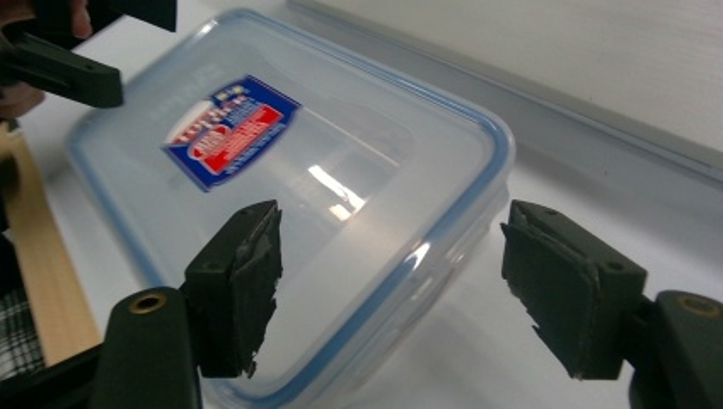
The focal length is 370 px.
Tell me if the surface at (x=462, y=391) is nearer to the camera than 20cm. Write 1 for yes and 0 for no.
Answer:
1
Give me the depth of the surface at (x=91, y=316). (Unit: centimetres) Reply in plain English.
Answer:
It's 22.0cm away.
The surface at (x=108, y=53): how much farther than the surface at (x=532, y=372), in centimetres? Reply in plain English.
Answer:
23.5cm, approximately.
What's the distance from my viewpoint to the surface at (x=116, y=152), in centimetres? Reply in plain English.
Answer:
16.6cm from the camera.
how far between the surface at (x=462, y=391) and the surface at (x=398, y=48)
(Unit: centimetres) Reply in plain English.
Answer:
roughly 21.8cm
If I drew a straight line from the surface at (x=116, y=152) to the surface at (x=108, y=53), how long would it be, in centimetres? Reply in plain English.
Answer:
Estimated: 29.1cm.
